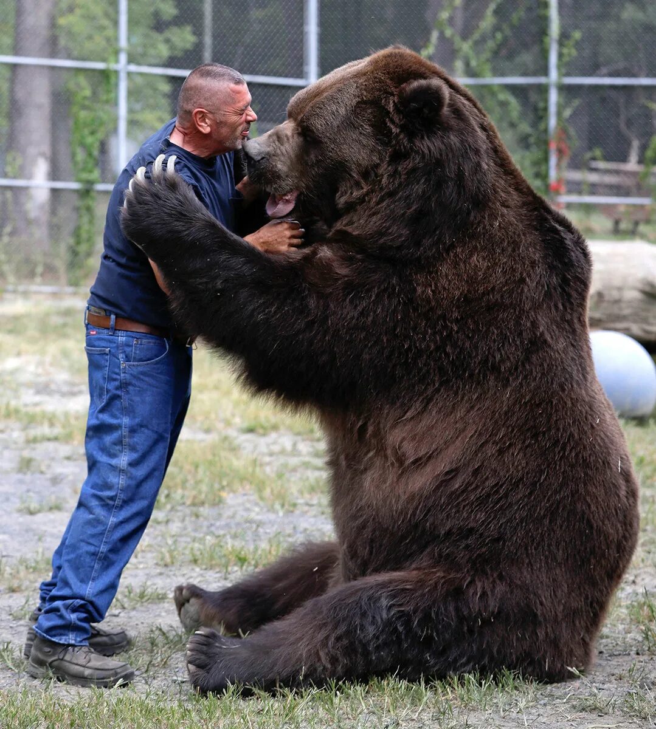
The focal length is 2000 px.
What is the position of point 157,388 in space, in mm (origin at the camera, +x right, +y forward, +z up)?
(-653, 7645, -92)

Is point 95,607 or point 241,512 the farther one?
point 241,512

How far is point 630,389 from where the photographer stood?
17.2 m

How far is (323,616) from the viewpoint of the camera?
6973 mm

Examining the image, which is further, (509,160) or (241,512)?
(241,512)

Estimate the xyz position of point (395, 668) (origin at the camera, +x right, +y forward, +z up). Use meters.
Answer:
(0.24, 6.99, -1.06)

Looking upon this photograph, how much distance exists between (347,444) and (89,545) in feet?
3.45

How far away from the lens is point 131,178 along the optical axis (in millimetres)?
7504

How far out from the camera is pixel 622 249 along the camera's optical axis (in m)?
19.5

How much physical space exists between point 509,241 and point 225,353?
1.12m

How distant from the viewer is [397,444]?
24.2 feet

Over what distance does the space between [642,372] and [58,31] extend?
47.8ft

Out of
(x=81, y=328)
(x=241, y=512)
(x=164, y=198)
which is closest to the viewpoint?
(x=164, y=198)

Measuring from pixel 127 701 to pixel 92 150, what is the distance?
2311 centimetres

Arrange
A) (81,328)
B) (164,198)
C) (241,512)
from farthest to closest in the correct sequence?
(81,328), (241,512), (164,198)

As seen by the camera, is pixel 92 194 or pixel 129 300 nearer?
pixel 129 300

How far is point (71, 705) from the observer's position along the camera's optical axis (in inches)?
261

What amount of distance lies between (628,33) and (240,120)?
73.4ft

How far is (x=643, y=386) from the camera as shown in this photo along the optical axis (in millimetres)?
17234

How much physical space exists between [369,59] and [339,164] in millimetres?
534

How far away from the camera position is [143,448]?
761 cm

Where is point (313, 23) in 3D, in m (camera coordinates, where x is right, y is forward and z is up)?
(-0.22, 29.73, 5.06)

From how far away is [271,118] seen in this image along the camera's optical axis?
29937mm
